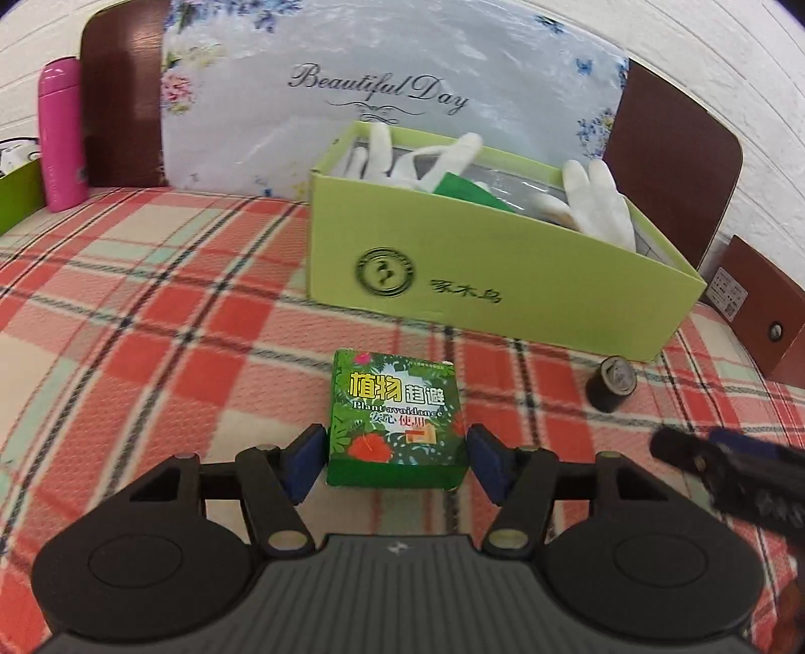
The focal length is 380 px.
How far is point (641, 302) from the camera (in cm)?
21.6
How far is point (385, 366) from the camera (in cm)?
16.2
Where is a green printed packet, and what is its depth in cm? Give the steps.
Location: (395, 421)
Opposite edges: (331, 416), (462, 424)
Size in pixels = √((462 - 331)² + (424 - 416)²) = 131 px
Real size ≈ 5.3 cm
Depth = focal length · real size / size in pixels = 380 · 5.3 / 131 = 15.4 cm
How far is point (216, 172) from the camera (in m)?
0.35
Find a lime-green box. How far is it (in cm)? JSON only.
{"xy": [390, 250], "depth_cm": 20.7}
